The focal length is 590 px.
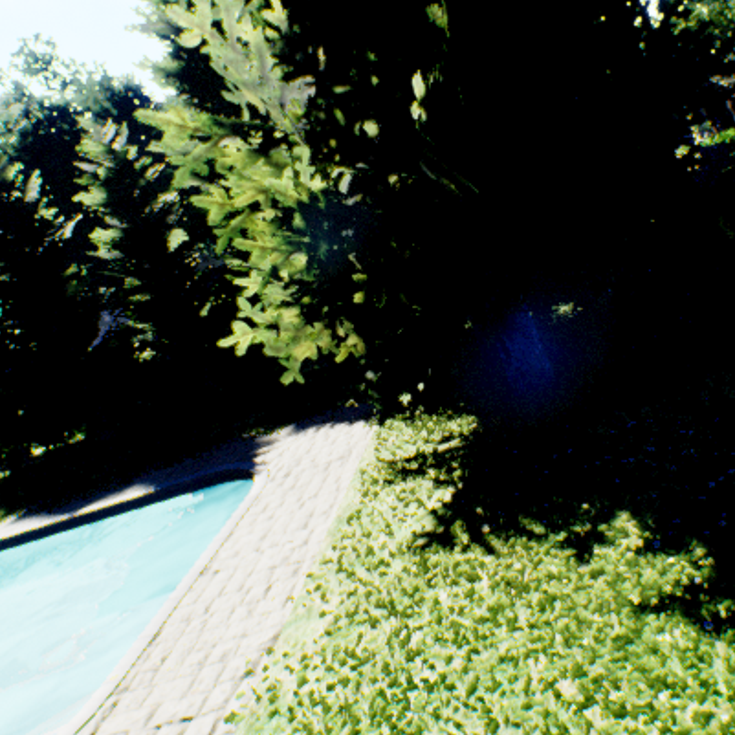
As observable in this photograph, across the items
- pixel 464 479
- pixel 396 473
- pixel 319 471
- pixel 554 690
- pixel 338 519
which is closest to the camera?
pixel 554 690

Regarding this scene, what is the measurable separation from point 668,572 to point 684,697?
1512 mm

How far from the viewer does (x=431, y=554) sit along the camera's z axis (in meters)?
8.67

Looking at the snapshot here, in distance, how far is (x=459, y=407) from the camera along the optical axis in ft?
44.9

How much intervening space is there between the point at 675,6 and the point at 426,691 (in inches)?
378

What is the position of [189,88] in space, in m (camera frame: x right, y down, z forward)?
(-6.54, -10.36, 21.12)

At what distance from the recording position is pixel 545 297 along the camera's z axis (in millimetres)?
10337

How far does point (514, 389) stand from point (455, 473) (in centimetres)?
324

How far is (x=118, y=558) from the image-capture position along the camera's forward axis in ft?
58.9

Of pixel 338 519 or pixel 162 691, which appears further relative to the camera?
pixel 338 519

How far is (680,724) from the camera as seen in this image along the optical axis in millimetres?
4831

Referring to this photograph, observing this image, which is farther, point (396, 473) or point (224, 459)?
point (224, 459)

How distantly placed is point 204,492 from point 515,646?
39.2 ft

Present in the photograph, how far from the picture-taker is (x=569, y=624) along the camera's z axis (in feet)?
20.7

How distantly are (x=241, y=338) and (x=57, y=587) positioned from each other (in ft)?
39.1

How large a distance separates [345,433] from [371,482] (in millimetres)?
3754

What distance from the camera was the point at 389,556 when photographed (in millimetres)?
8999

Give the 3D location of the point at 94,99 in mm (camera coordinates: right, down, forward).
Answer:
(-19224, -19073, 41049)

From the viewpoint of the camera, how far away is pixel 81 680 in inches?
547

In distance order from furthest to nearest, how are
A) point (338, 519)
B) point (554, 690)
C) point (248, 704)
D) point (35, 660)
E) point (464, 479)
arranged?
point (35, 660)
point (338, 519)
point (464, 479)
point (248, 704)
point (554, 690)

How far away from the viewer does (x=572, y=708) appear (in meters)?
5.43

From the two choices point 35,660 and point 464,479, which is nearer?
point 464,479

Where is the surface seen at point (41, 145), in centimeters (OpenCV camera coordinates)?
(-2192, -1516, 3992)
